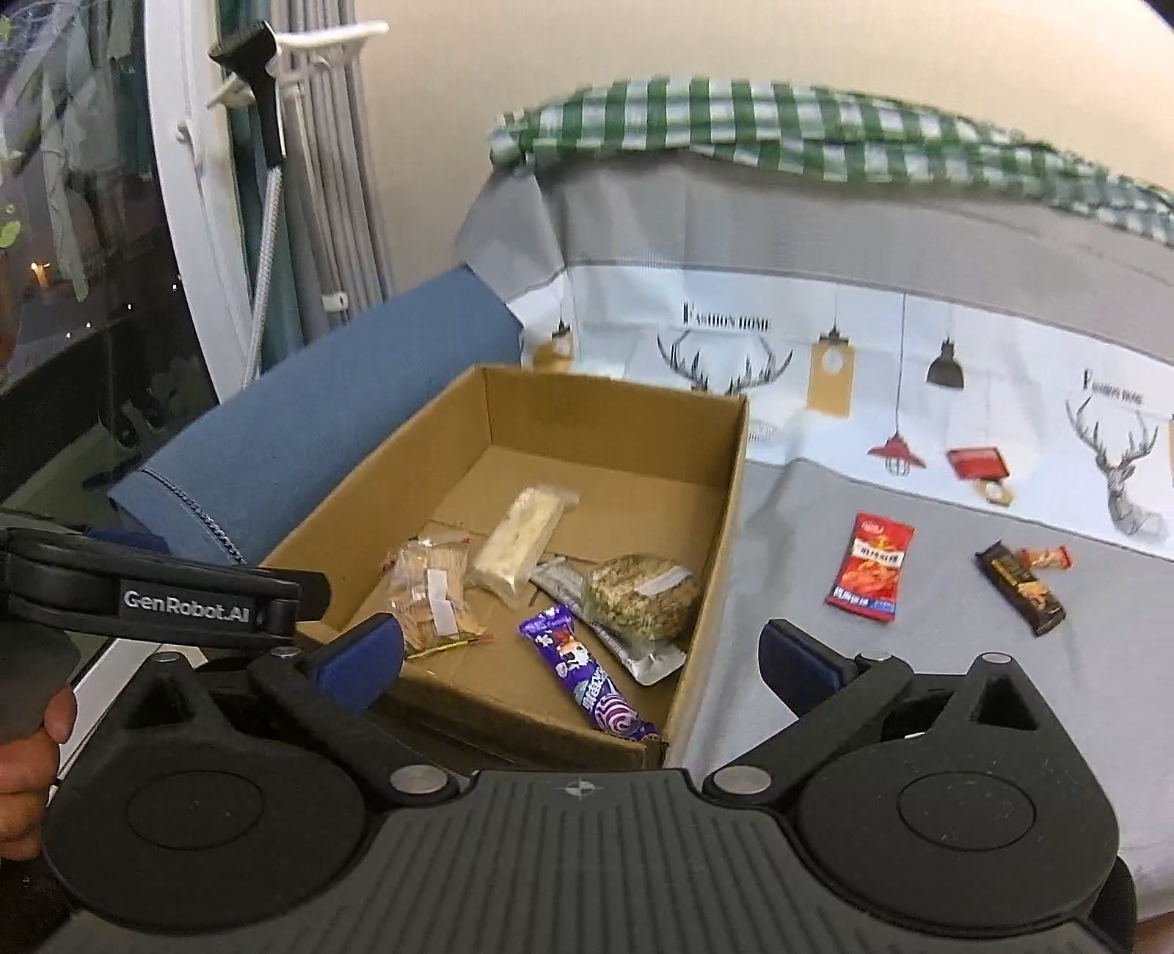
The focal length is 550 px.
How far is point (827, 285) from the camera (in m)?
0.648
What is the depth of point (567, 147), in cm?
65.0
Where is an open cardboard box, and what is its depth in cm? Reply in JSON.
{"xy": [727, 529], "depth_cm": 33.9}
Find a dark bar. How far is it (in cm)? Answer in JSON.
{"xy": [1021, 588], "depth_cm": 39.6}
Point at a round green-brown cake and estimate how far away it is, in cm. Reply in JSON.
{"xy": [646, 588], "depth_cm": 38.5}
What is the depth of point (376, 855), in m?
0.043
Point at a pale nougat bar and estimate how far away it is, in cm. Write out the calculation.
Position in the image: (525, 536)
Edges: (497, 523), (544, 551)
Size in the image = sqrt((544 - 497)^2 + (551 - 523)^2) = 55 px
True size: about 4.6 cm
Distance = focal length * true size / size in the image = 550 * 4.6 / 55 = 46.0 cm
